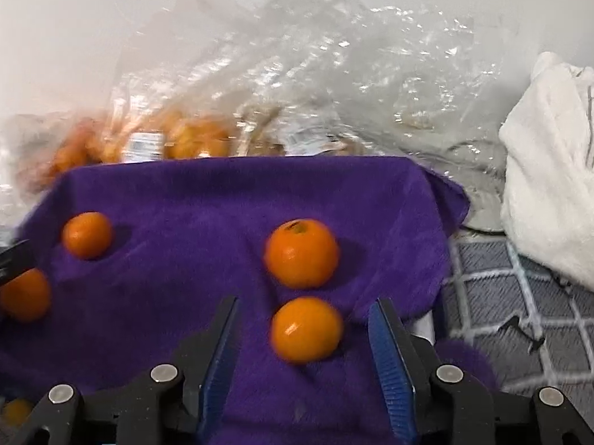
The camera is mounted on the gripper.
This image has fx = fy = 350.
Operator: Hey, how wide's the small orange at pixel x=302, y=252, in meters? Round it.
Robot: 0.04 m
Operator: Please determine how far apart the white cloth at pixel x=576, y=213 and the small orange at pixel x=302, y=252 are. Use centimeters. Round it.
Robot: 17 cm
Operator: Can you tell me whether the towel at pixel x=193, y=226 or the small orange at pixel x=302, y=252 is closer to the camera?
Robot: The small orange
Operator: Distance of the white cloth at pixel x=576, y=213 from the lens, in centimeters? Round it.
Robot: 17 cm
